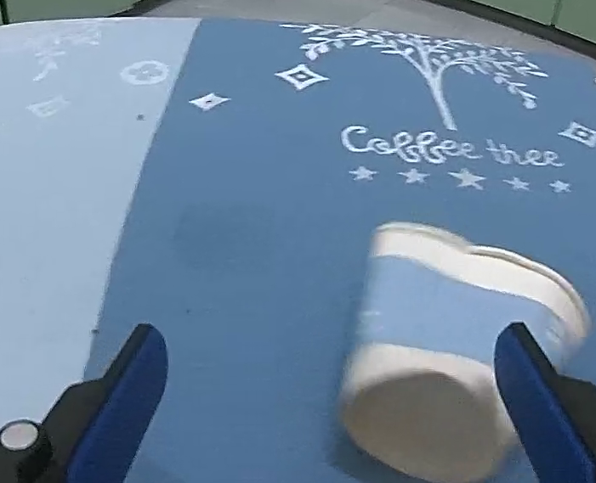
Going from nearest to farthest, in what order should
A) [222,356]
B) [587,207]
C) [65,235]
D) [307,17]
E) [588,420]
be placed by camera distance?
[588,420] < [222,356] < [65,235] < [587,207] < [307,17]

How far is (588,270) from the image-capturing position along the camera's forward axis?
0.220 m

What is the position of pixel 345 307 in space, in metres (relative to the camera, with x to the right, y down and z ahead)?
(0.018, 0.026, 0.202)

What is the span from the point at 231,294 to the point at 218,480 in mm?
75

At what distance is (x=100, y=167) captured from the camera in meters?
0.254

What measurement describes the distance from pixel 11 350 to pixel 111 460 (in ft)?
0.392

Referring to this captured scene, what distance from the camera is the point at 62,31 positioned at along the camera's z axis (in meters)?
0.366

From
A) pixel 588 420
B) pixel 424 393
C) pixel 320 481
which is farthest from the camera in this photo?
pixel 320 481

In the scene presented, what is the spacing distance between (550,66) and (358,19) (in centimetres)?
148.8

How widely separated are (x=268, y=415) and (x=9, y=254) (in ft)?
0.445

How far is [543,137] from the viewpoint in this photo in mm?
297

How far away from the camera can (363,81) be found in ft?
1.078

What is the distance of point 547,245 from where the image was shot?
231 mm

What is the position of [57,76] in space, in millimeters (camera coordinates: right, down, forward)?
(-166, -109, 317)

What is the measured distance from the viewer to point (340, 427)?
0.166 m

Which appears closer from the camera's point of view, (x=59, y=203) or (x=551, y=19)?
(x=59, y=203)

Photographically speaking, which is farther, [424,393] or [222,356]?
[222,356]

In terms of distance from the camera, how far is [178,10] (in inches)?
66.44

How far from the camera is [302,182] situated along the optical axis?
0.833ft

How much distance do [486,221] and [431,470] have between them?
133 mm

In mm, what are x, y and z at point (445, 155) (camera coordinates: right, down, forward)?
(80, -46, 274)

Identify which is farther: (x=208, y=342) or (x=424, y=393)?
(x=208, y=342)

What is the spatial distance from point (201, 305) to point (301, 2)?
1.835 metres
